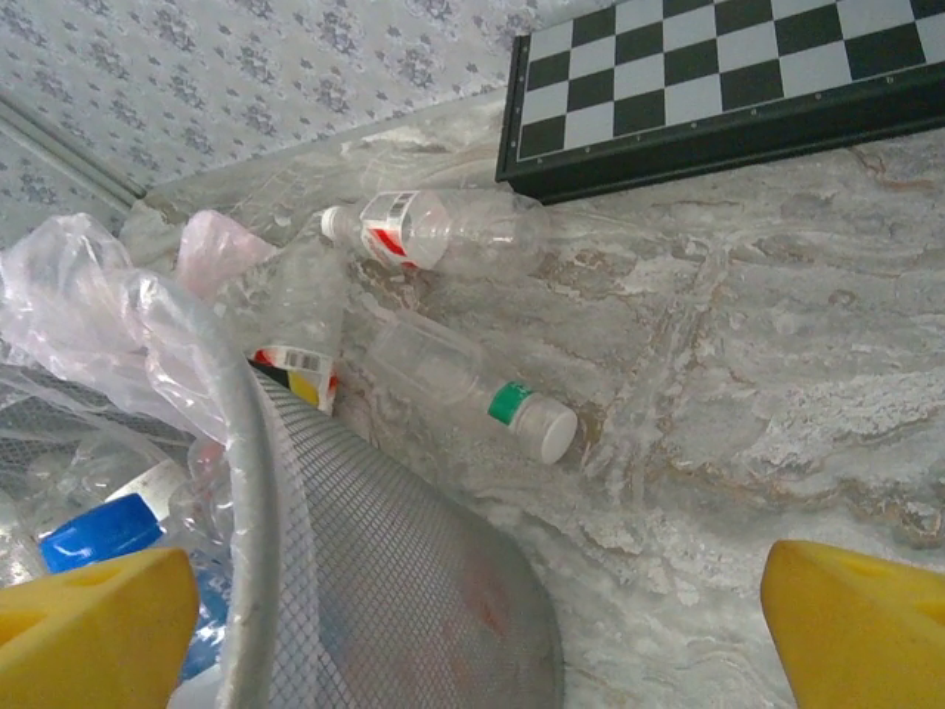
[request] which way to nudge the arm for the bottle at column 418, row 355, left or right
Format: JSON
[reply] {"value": "left"}
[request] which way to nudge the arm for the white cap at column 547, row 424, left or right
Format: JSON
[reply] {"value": "right"}
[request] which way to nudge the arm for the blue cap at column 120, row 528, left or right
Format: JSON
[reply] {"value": "left"}
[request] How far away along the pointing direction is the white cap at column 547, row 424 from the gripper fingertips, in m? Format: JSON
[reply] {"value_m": 0.240}
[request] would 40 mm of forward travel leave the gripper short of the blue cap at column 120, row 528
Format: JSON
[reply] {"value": true}
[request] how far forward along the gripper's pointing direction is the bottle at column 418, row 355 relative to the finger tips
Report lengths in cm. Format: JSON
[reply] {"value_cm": 34.1}
